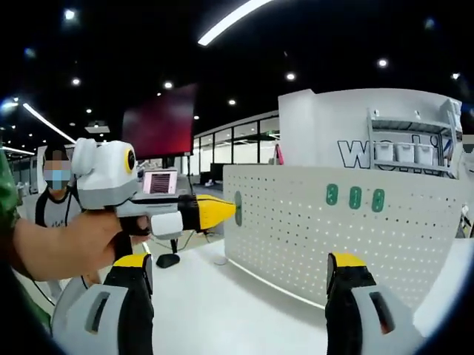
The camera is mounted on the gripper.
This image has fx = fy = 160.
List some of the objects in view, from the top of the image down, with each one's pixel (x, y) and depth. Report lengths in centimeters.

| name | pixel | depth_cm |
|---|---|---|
| large display screen | [162, 126] | 67.2 |
| computer monitor | [216, 169] | 306.7 |
| computer monitor | [163, 181] | 82.1 |
| black computer mouse | [167, 260] | 49.5 |

